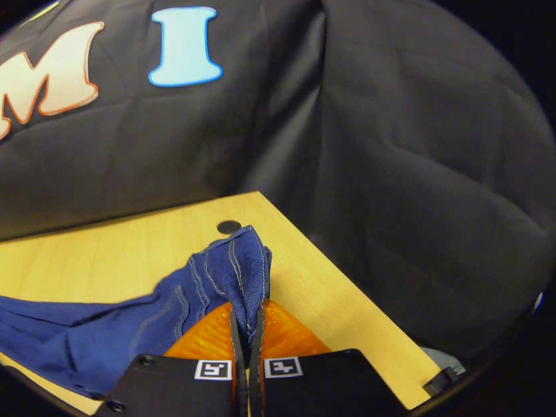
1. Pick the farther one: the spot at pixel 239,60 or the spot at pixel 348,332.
the spot at pixel 239,60
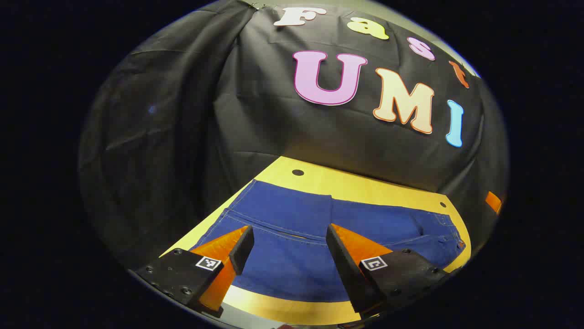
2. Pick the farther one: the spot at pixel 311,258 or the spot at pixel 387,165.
the spot at pixel 387,165
